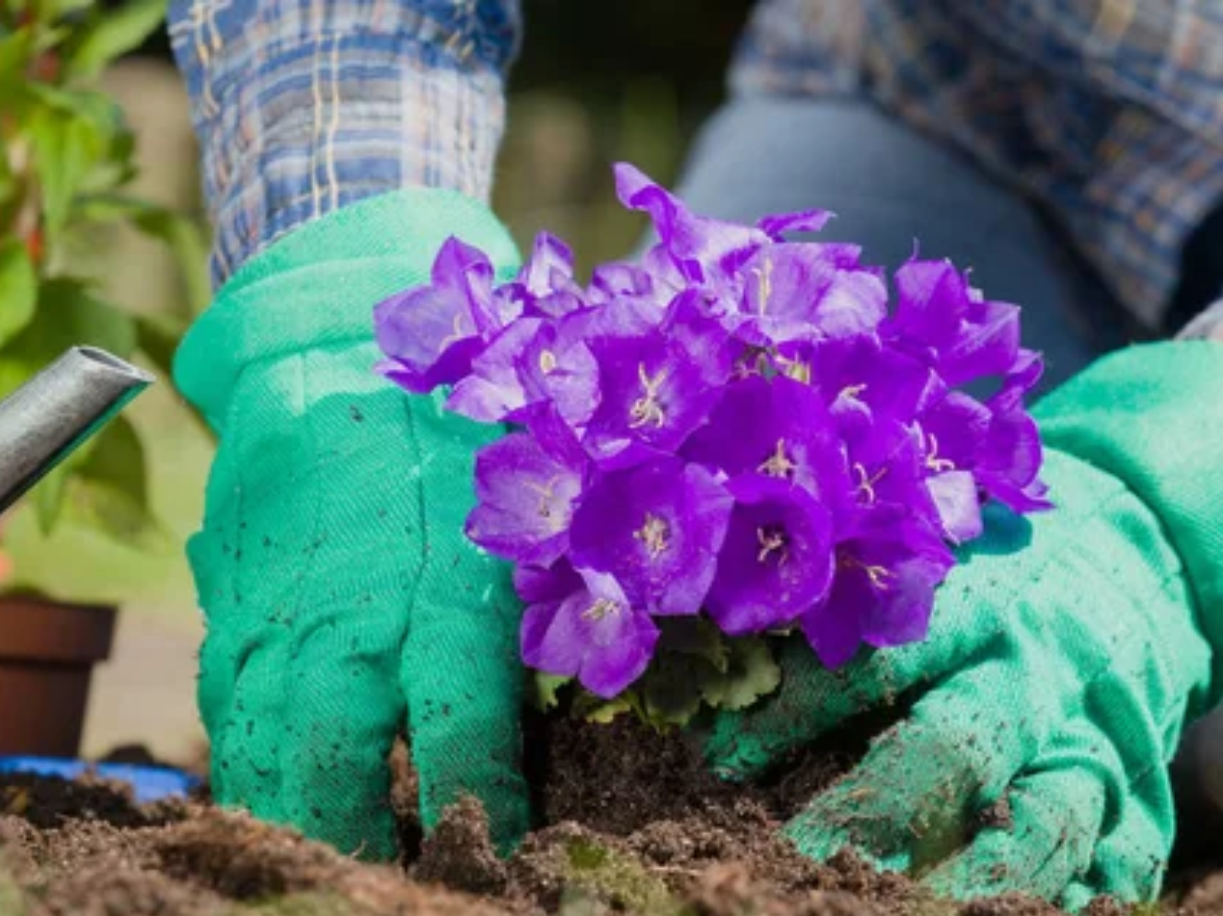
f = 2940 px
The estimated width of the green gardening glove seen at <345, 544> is 9.7 cm.
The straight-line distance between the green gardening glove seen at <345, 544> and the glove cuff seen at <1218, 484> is 28.4 cm.
